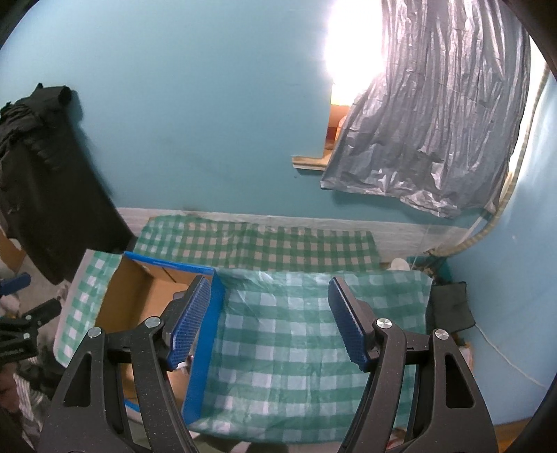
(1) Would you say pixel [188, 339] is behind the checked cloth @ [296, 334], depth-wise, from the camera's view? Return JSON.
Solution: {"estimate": false}
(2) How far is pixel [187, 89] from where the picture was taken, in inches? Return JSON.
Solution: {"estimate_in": 21.4}
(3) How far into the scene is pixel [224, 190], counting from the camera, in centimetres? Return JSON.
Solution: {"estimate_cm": 89.1}
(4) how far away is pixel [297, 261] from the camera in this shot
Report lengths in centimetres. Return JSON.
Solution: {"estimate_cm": 90.4}
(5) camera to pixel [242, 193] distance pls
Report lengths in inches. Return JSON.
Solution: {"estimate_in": 35.1}
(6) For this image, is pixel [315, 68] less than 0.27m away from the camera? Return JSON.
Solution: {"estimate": false}
